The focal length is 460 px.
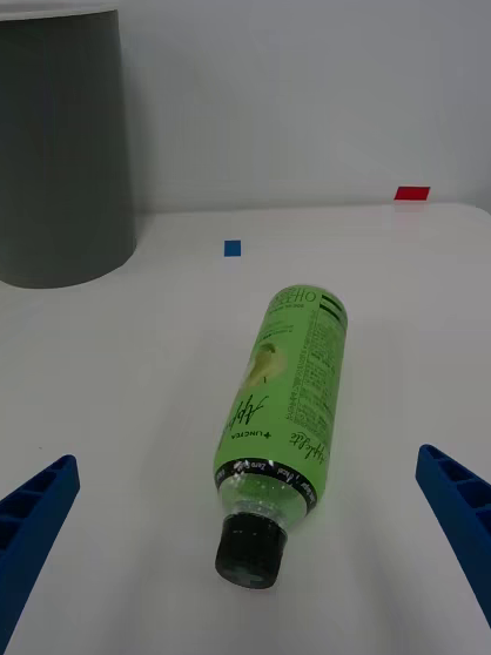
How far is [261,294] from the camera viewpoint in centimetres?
44.9

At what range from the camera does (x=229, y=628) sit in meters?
0.220

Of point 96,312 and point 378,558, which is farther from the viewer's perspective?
point 96,312

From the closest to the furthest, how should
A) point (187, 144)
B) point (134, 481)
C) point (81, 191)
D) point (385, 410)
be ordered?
point (134, 481), point (385, 410), point (81, 191), point (187, 144)

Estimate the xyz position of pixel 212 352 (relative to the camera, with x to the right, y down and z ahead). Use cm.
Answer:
(-2.7, 2.1, 38.2)

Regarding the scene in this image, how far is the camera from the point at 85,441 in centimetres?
31.1

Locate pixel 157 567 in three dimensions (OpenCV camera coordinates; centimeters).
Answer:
(-4.7, 12.8, 24.4)

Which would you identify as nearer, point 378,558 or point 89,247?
point 378,558

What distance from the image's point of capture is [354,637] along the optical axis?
8.49 inches

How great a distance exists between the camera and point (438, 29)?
49.2cm

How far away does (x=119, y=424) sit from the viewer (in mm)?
323

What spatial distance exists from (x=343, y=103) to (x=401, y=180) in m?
0.128

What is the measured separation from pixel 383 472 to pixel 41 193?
35.5 centimetres

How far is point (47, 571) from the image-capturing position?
242 millimetres

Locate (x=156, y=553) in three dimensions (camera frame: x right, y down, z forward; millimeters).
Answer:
(-49, 124, 250)

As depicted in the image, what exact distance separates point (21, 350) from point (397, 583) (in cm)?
32.9

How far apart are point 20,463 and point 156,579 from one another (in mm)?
124

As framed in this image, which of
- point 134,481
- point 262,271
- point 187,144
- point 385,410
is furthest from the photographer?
point 187,144

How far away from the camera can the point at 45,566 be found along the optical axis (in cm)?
24.4

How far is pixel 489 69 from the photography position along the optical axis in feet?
1.703

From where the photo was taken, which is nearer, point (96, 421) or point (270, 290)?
point (96, 421)

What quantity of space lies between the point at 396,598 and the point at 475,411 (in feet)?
0.497

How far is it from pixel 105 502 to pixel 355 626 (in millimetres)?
153
